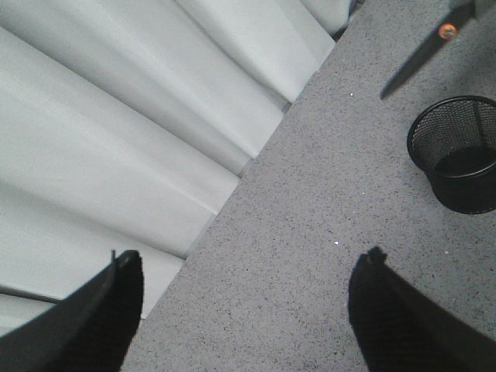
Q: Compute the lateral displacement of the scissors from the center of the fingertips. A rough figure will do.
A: That's 6 inches right.
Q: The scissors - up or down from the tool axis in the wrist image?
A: Direction: up.
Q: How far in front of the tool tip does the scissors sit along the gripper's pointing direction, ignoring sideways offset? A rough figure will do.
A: Around 8 inches to go.
